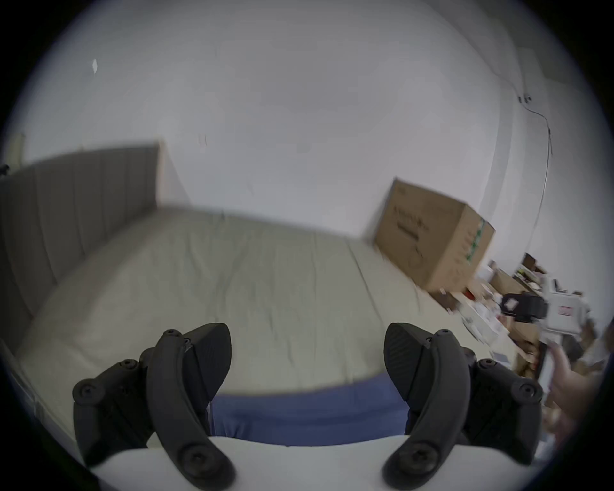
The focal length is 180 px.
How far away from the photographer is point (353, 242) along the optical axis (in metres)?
1.225

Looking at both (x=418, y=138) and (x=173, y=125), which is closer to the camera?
(x=173, y=125)

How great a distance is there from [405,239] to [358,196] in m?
0.418

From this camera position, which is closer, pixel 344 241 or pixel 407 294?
pixel 407 294

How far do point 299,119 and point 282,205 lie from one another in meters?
0.533

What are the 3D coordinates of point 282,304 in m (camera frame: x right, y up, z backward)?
(-0.073, -0.171, -0.512)

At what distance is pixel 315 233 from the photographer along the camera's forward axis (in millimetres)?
1160

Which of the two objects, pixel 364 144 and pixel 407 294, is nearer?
pixel 407 294

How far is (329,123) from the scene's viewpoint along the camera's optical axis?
91.0cm

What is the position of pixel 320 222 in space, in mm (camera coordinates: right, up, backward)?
(86, 154, -1189)

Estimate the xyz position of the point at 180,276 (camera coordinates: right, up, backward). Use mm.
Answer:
(-392, -94, -471)

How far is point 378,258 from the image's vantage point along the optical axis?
108.2cm

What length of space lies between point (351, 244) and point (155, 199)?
127.4 cm

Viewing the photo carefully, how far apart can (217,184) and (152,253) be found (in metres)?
0.590

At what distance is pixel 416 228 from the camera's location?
938 millimetres

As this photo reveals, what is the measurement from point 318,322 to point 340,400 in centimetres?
23.0

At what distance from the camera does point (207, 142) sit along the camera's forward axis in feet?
2.703

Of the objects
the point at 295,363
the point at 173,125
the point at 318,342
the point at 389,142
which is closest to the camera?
the point at 295,363

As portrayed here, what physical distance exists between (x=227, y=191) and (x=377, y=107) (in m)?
1.084

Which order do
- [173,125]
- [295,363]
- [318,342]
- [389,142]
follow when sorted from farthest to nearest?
[389,142] > [173,125] > [318,342] > [295,363]

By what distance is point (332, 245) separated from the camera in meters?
1.064

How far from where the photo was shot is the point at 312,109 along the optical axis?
855mm

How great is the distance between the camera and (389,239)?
116.0 cm
